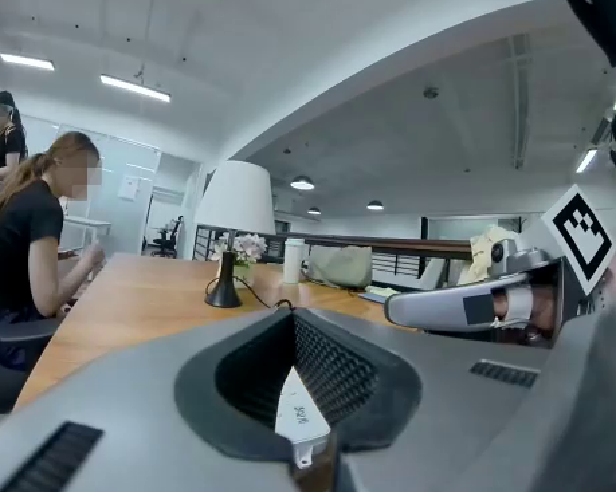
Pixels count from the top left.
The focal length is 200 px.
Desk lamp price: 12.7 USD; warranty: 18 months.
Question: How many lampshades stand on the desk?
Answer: Just one.

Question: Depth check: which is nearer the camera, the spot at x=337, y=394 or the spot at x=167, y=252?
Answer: The spot at x=337, y=394

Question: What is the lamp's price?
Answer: The desk lamp costs 12.7 USD.

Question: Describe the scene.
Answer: This is a bright indoor office space with a wooden table, seen from just behind a grey gripper. A lamp, flowers, a pale cup and a soft greenish bag are on the table. A person in a dark top with tied-back hair sits on the left, and ceiling lights hang overhead.

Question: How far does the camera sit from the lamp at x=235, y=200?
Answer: 425 mm

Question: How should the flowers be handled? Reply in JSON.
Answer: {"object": "flowers", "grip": "hold the container, not the petals", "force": "gentle", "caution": "keep upright and avoid crushing the blooms"}

